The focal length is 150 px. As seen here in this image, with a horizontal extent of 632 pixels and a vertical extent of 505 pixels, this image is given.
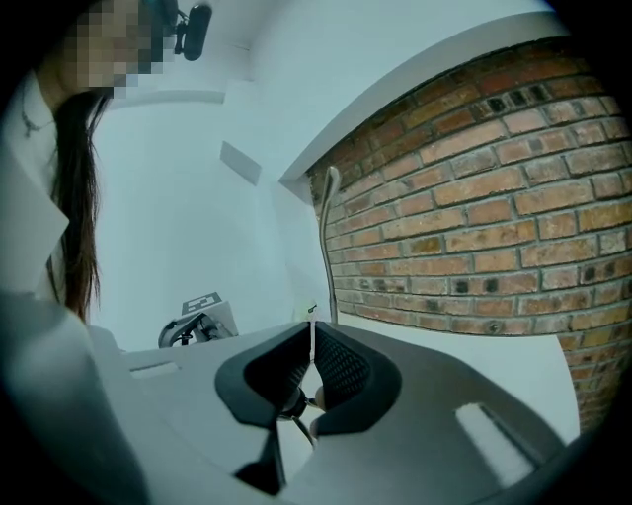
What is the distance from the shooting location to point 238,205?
0.591 m

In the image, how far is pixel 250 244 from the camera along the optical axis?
601 mm

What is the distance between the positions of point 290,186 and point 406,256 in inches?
22.25

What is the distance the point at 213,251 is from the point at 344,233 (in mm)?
538

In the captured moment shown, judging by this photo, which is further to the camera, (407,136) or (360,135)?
(360,135)

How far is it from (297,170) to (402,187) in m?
0.416

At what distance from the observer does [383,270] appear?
47.7 cm

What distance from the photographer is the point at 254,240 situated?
1.999ft

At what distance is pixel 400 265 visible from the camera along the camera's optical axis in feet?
1.401

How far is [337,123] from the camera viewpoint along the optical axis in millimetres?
353

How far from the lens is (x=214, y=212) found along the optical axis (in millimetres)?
550

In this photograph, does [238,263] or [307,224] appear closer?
[238,263]

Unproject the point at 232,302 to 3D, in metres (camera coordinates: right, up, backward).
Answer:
(-0.344, -0.215, -0.547)

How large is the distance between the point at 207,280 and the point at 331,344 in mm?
628

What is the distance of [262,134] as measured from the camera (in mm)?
580

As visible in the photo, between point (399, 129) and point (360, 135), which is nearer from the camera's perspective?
point (399, 129)

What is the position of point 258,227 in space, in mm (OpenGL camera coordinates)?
(-253, 100, -620)

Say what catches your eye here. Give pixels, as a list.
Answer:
- glasses (295, 402)
